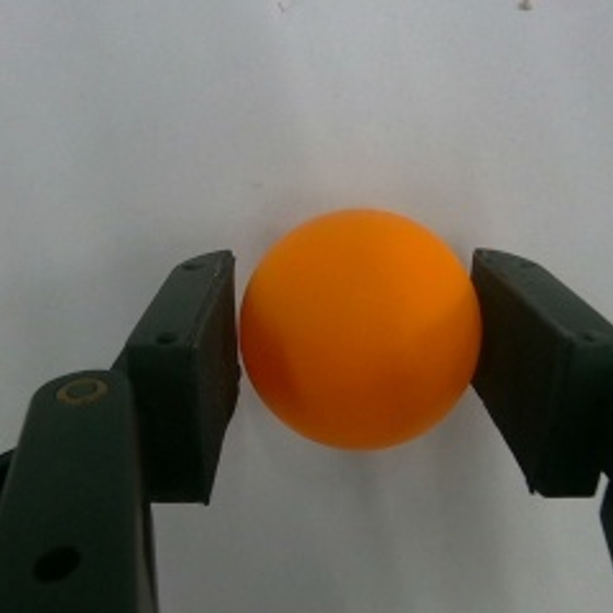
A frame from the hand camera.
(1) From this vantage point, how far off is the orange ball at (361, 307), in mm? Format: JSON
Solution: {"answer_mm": 79}
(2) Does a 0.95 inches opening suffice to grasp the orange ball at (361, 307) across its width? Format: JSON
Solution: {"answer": false}
